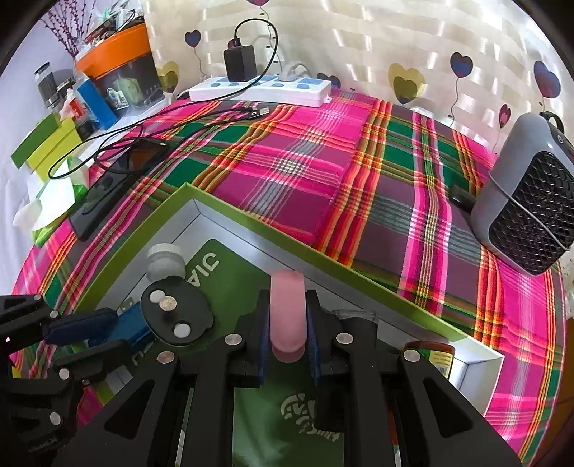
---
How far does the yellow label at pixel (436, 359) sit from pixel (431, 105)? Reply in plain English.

About 38.2 centimeters, straight-line.

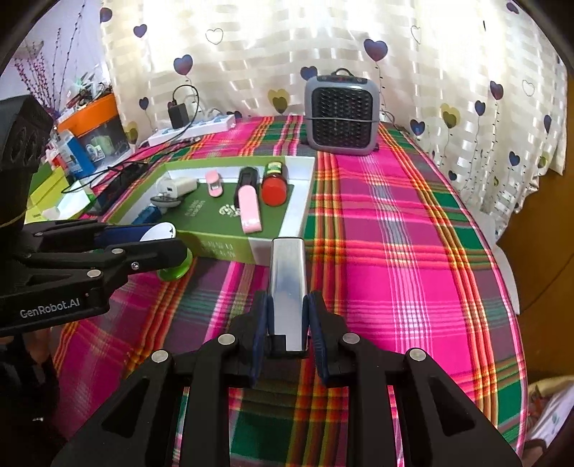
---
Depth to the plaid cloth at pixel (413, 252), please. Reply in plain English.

The plaid cloth at pixel (413, 252) sits about 19.3 centimeters away.

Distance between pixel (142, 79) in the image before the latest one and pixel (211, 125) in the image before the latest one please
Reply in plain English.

Roughly 27.9 centimeters.

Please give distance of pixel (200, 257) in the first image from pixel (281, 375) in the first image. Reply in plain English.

About 9.6 centimeters, straight-line.

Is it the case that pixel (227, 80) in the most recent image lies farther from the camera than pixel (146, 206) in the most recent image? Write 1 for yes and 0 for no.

1

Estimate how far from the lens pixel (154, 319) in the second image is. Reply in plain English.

Its depth is about 16.3 centimeters.

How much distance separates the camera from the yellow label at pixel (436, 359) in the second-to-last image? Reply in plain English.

About 7.7 centimeters.

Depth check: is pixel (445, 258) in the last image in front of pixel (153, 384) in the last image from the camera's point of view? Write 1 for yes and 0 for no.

0

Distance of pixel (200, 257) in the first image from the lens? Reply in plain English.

I'd estimate 14.9 centimeters.

